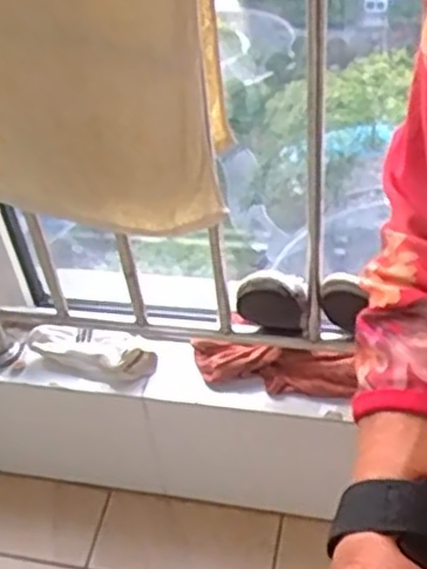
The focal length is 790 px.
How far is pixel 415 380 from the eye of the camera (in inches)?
13.15

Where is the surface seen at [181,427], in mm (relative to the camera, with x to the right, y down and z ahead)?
(-50, 220, 1201)

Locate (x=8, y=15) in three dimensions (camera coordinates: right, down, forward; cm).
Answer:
(-20.3, -26.5, 78.7)

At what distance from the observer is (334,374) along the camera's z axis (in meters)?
1.141

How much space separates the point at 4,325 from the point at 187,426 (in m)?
0.319

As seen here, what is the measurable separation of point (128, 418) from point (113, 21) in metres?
0.644

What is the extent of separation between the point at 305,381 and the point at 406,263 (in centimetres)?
80.0

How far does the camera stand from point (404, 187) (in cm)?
36.6

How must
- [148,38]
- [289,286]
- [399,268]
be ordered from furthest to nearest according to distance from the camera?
[289,286] → [148,38] → [399,268]

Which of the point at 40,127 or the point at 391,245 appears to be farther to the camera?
the point at 40,127

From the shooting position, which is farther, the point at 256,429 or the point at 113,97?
the point at 256,429

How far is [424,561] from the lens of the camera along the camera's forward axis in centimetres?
29.5

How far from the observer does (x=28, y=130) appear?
2.903ft

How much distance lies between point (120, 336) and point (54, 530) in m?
0.388

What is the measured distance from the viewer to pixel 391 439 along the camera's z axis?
12.85 inches

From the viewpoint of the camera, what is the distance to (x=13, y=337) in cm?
122.1

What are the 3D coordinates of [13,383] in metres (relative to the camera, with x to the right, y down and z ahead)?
(-0.311, 0.153, 1.207)

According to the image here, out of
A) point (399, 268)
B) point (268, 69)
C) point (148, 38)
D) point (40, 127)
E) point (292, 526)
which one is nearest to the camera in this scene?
point (399, 268)

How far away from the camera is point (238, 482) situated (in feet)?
4.214

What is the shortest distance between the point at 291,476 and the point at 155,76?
695 millimetres

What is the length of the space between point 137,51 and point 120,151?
10.9cm

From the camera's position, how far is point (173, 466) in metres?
1.288

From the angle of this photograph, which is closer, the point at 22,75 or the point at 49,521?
the point at 22,75
